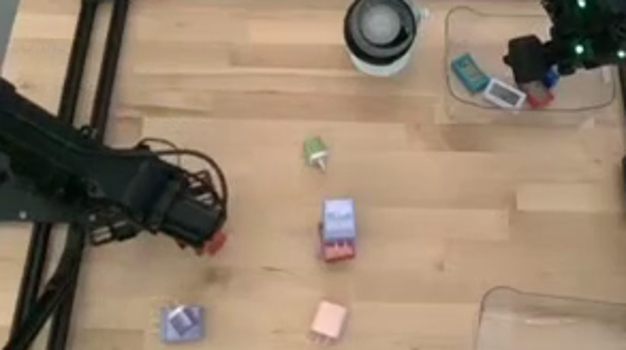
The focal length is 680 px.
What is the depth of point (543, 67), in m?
0.90
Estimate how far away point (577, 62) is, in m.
0.90
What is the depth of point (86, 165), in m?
0.75
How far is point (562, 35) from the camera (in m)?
0.91
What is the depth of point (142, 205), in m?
0.78
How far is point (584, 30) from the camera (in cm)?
88.3
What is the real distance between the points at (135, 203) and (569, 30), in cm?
58.5
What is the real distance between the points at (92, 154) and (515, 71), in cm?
53.3
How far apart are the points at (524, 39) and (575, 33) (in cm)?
7.1
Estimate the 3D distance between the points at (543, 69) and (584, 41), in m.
0.06
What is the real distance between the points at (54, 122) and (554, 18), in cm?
62.4
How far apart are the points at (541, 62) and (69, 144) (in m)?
0.59
